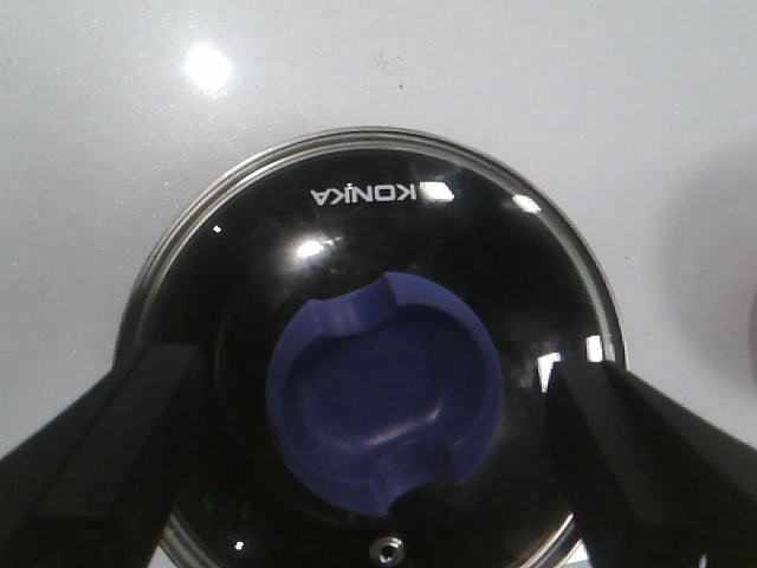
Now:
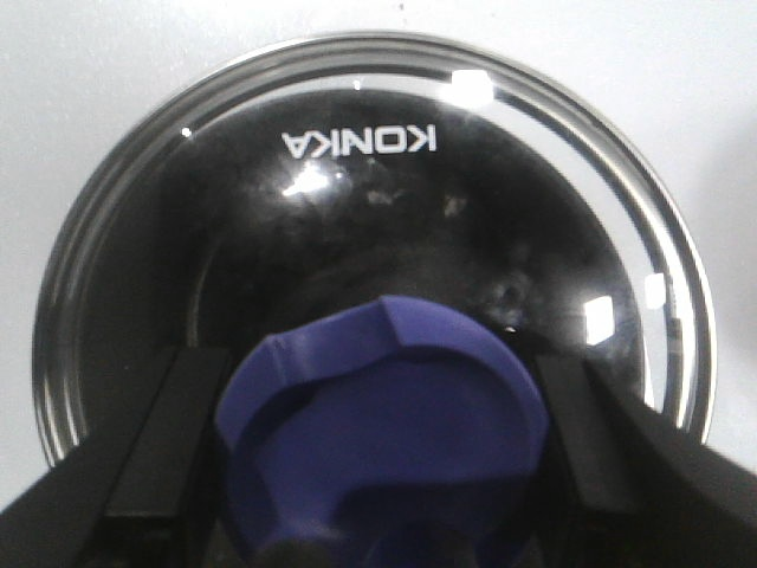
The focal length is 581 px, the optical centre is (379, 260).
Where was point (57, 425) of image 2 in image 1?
hidden
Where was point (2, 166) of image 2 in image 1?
[51, 216]
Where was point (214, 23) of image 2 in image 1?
[239, 96]
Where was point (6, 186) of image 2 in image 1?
[53, 234]
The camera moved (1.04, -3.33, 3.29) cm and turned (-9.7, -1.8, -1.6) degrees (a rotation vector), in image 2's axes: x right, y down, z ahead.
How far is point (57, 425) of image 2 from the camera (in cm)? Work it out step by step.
In image 1: hidden, so can't triangulate
Estimated depth ≈ 16.1 cm
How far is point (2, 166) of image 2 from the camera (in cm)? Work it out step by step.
In image 1: (51, 216)
Lens distortion: small
Without the rotation = (51, 216) rotated by (9.7, 1.8, 1.6) degrees = (68, 107)
Shift in x = 68 - 2 = 66 px
Pixels from centre = 68 - 379 = -311 px
Depth = (focal length * move right - pixels from centre * move ahead) / shift = (581 * 1.04 - (-311) * 3.29) / 66 = (604.24 - (-1023.19)) / 66 = 1627.43 / 66 = 24.7 cm
